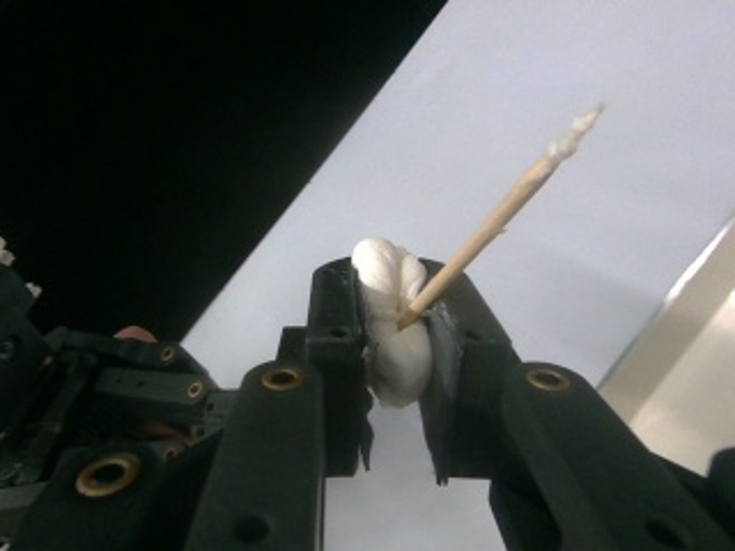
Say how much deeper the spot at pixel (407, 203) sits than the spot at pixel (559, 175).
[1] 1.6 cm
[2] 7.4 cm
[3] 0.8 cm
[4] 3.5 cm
2
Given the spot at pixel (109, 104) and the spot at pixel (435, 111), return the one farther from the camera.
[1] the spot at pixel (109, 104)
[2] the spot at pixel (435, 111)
1
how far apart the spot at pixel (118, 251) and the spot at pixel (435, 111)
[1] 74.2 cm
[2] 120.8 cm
1
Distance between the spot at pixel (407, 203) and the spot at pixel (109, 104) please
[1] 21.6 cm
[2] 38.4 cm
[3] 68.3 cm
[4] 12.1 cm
3
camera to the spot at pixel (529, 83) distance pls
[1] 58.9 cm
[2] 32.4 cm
2
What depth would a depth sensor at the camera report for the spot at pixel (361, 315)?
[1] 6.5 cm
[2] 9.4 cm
2
